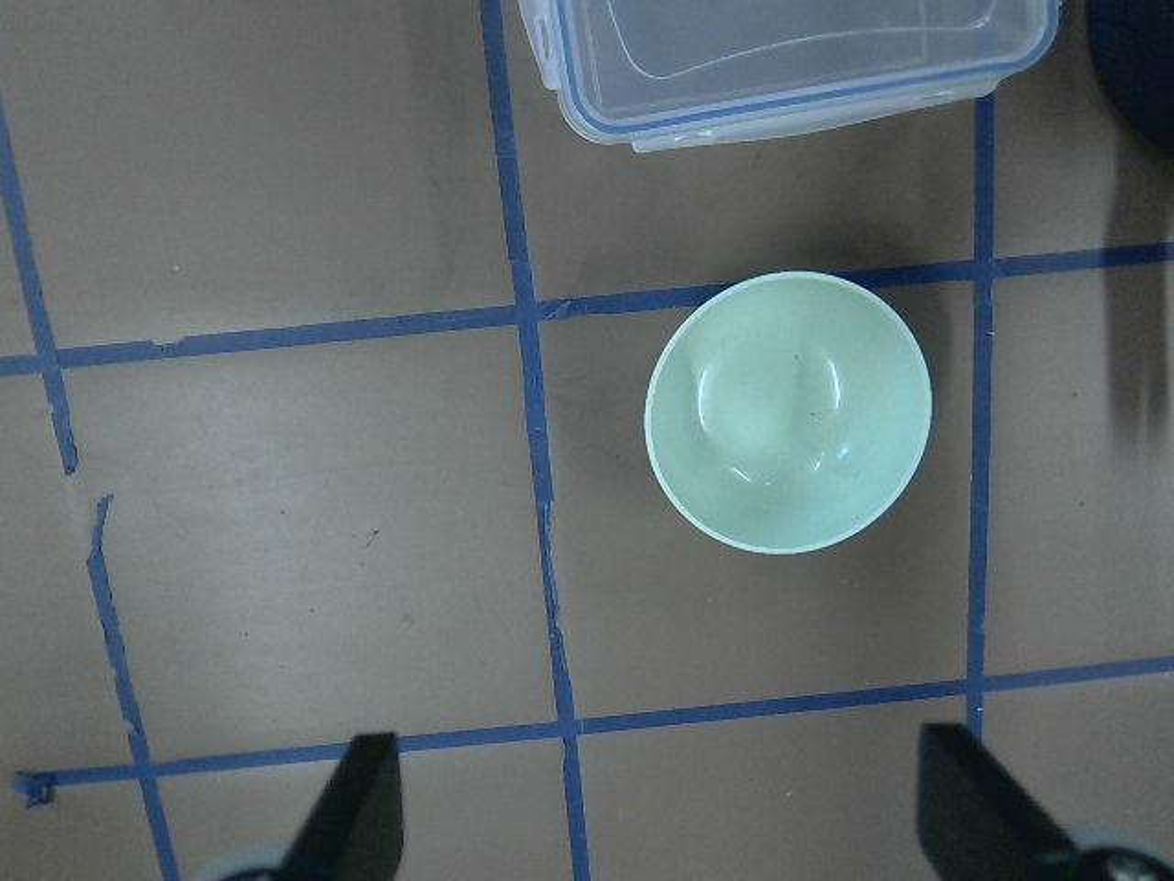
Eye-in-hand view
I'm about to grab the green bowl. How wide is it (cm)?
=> Somewhere near 13.5 cm.
